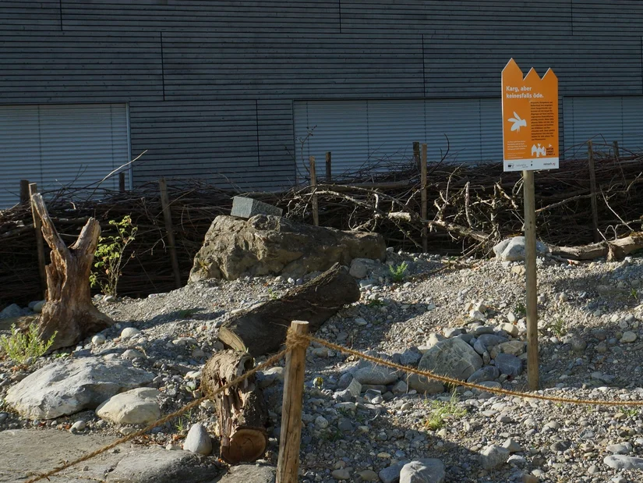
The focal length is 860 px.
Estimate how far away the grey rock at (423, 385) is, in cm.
638.7
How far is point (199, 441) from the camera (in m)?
4.828
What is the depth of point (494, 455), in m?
4.840
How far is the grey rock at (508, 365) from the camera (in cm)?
665.6
